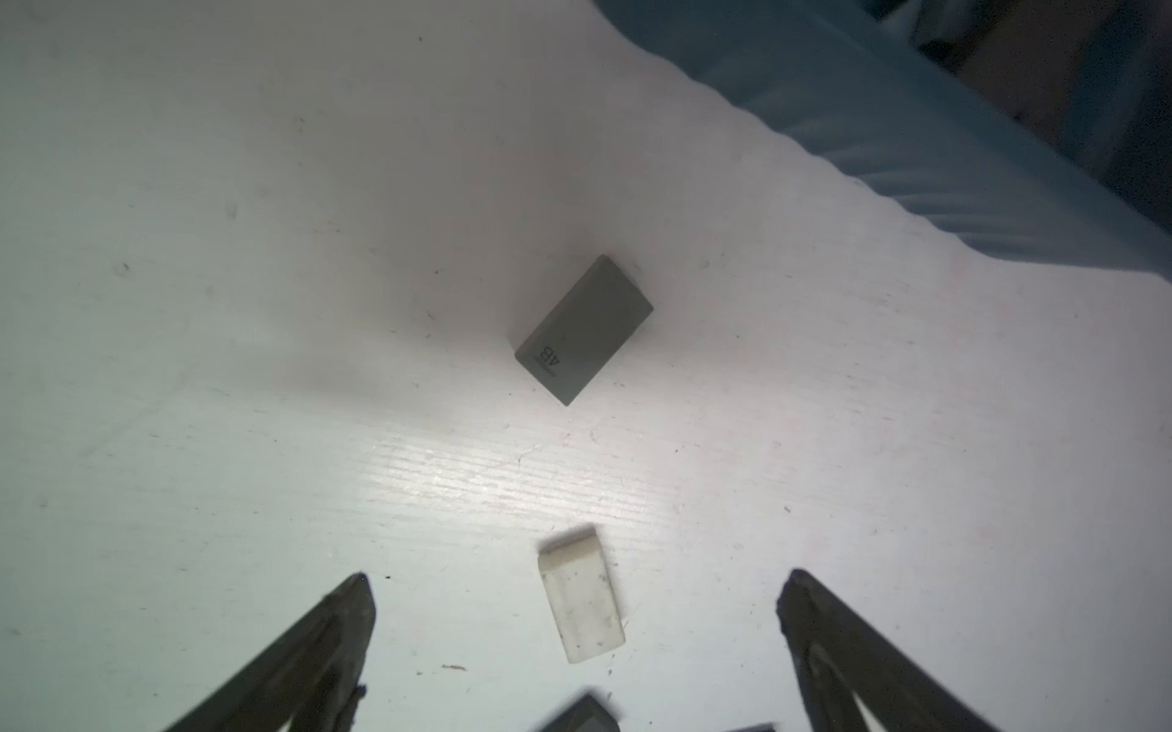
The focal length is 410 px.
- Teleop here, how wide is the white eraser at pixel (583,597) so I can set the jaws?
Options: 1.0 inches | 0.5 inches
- 1.0 inches
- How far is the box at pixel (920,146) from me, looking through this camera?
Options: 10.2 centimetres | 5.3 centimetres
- 10.2 centimetres
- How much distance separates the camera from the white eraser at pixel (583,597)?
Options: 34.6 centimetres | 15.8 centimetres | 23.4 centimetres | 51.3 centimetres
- 15.8 centimetres
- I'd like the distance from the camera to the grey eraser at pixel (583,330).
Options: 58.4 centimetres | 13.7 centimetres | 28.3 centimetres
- 13.7 centimetres
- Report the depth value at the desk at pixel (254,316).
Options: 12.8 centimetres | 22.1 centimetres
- 12.8 centimetres
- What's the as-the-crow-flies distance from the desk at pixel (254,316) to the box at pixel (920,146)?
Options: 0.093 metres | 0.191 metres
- 0.191 metres
